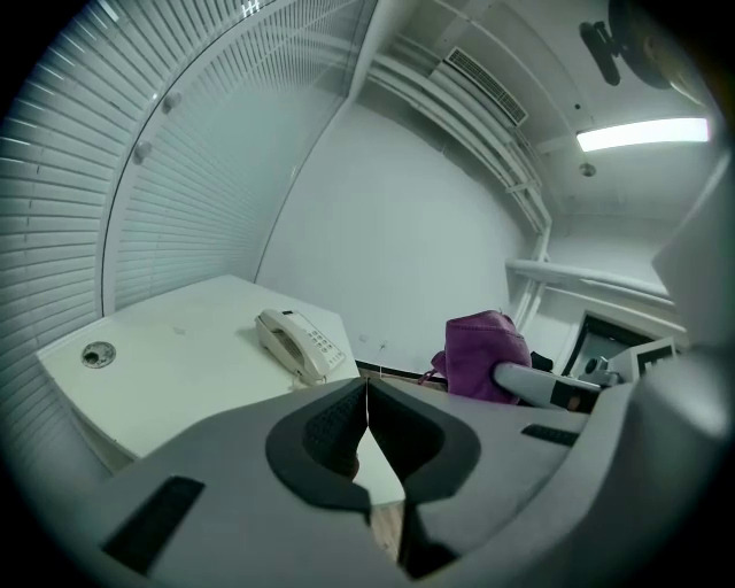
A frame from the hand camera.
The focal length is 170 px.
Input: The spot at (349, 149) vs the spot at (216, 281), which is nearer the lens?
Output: the spot at (216, 281)
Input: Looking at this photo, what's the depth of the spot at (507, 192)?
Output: 1.67 m
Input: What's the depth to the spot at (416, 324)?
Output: 1.89 m
